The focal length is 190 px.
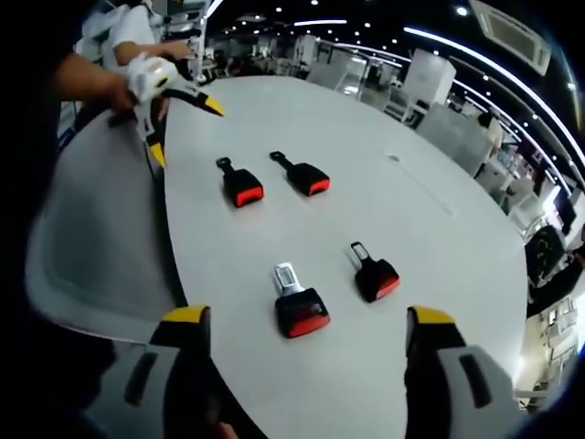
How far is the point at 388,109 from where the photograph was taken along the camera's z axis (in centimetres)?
254.1

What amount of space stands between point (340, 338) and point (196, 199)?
295mm

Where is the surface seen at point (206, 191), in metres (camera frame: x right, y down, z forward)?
(-0.160, -0.056, 0.306)

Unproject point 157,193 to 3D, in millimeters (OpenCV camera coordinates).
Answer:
(-272, -59, 298)

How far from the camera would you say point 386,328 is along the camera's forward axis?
20.2 centimetres

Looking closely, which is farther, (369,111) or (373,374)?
(369,111)

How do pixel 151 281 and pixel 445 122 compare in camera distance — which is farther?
pixel 445 122

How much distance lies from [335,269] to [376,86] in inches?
208.76

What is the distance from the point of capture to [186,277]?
0.205 metres

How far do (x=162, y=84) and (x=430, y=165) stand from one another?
84.3 centimetres

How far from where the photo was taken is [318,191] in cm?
33.9

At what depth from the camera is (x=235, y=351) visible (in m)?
0.163

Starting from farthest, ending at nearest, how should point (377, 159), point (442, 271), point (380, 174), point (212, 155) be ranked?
point (377, 159) → point (380, 174) → point (212, 155) → point (442, 271)

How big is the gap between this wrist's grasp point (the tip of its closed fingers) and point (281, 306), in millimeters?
71

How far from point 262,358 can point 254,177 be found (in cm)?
25.7

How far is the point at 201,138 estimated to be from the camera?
43.0cm

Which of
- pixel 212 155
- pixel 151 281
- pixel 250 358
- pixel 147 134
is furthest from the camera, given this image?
pixel 212 155

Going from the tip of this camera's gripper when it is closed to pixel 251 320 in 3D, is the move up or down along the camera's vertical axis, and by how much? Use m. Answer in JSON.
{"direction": "down", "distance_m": 0.044}

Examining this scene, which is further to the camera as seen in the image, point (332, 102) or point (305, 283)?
point (332, 102)

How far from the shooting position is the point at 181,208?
273 millimetres

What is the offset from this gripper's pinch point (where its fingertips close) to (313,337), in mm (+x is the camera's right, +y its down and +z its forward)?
(12, 63, 62)

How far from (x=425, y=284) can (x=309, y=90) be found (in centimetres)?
132.2

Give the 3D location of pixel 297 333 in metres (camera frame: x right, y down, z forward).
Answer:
(-0.001, 0.113, 0.179)

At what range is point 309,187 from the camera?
1.050ft

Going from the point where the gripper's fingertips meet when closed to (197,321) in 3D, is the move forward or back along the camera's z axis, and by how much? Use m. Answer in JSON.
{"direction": "back", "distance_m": 0.040}

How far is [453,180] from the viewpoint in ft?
1.874

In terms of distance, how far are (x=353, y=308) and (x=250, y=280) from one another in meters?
0.130
